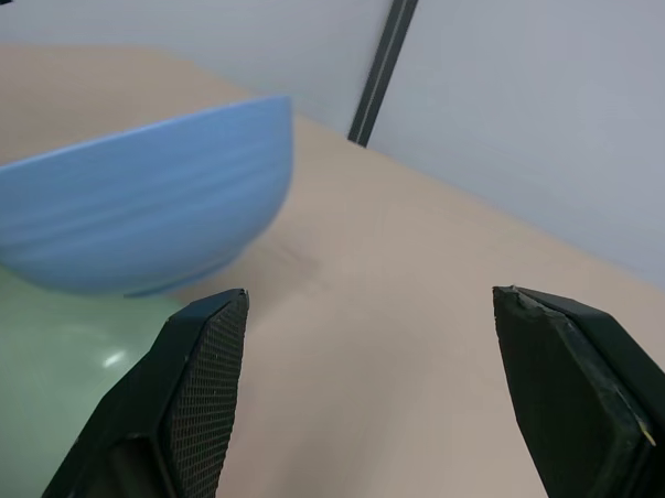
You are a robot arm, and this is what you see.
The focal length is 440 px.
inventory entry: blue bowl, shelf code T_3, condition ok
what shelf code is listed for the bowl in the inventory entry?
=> the bowl's shelf code is T_3.
Can you tell me which is farther away, the spot at <243, 300> or the spot at <427, 10>? Format: JSON
=> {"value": "spot at <427, 10>"}
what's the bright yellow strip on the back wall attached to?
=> the strip is dark, not yellow
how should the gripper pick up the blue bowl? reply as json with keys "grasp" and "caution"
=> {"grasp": "pinch the rim with one finger inside and one outside", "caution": "lift slowly and avoid knocking the green item next to it"}
Compare the spot at <208, 425> with the blue bowl at <138, 210>: which one is closer to the camera? Format: JSON
=> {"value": "spot at <208, 425>"}
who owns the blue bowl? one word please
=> unknown
am i right that the spot at <521, 398> is further from camera than the spot at <596, 406>
Format: JSON
=> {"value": true}
